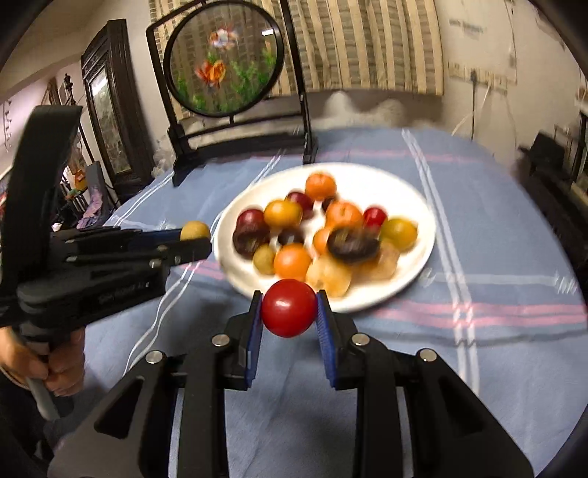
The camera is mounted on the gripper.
(1) Estimate how far from the lens the pale fruit at pixel [327, 274] is. Report lengths in inches. A rough figure will do.
Solution: 7
(2) Which one is more distant from the lens: the red fruit at pixel [297, 196] or the red tomato at pixel [289, 304]?
Solution: red fruit
(3) What would you say the width of the red tomato at pixel [289, 304] is? Report lengths in inches. A rough figure will do.
Solution: 1
(4) I'd like the distance from the camera to the white plate at pixel [366, 186]. Report lengths in inches. A rough figure will do.
Solution: 12
